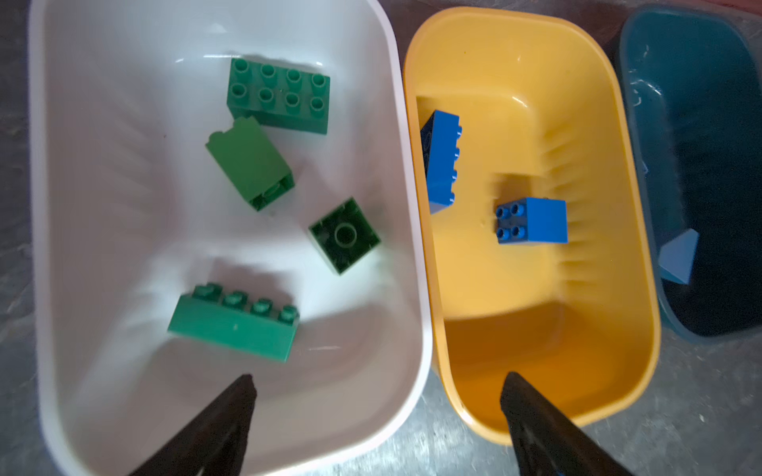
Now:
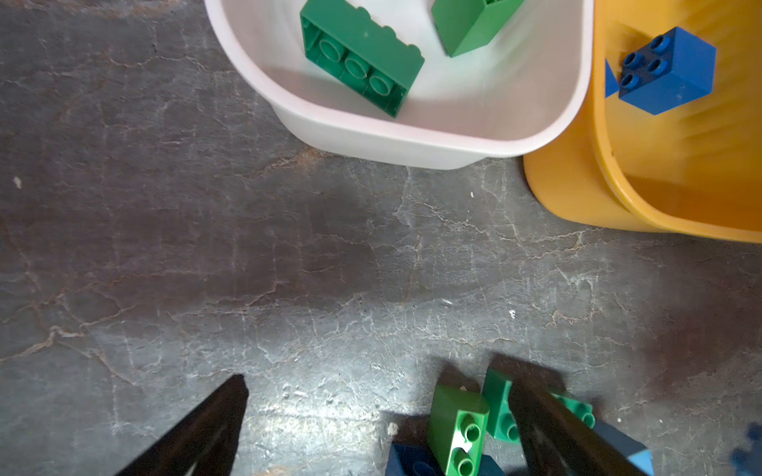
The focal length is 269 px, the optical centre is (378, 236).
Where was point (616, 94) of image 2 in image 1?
[495, 240]
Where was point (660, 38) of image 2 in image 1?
[515, 206]
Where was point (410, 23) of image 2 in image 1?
[291, 247]
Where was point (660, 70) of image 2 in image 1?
[520, 235]
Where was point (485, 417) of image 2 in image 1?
out of view
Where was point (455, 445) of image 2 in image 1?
out of view
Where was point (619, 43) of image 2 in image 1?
[491, 191]
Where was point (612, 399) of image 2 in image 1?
out of view
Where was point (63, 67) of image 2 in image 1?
out of view
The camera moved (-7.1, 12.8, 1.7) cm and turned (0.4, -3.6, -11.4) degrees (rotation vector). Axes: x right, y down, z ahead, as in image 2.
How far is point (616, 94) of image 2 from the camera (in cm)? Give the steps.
Same point in image 1: (495, 240)
Lens distortion: small, but non-square pixels can throw off triangulation
Depth by eye ≈ 20.6 cm
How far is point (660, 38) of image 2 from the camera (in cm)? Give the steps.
Same point in image 1: (515, 206)
Lens distortion: small, but non-square pixels can throw off triangulation
Depth by eye ≈ 18.5 cm
